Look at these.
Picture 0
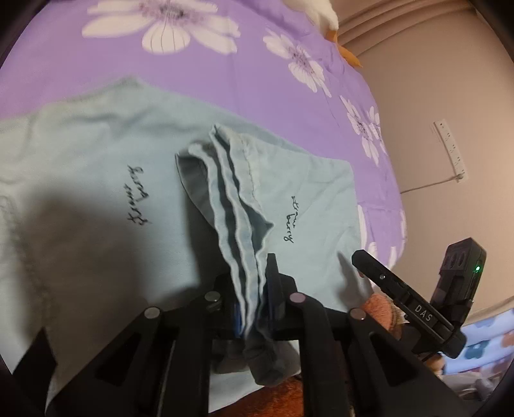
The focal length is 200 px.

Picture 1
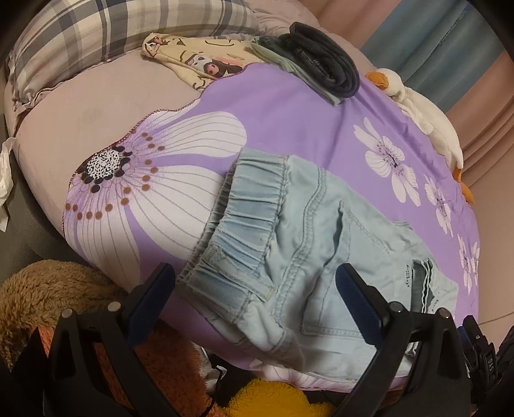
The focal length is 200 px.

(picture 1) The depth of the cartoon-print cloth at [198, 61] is 8.3 inches.
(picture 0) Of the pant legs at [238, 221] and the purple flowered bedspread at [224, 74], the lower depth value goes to the pant legs.
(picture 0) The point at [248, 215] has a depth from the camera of 4.1 inches.
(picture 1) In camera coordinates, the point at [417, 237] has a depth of 8.6 inches.
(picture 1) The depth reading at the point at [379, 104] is 18.1 inches.
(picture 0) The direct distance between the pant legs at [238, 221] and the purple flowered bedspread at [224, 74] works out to 6.6 inches.
